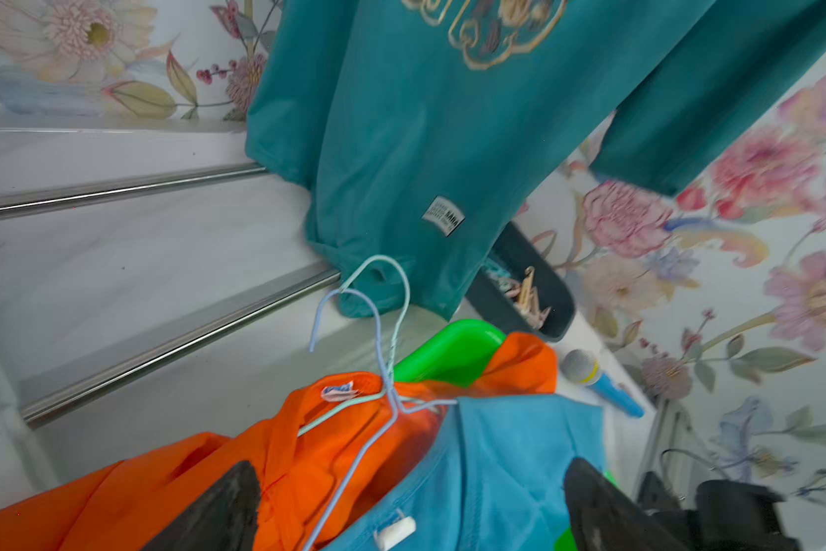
What's the distance between the gripper's fingertips and the orange t-shirt at (66, 542)? 177 mm
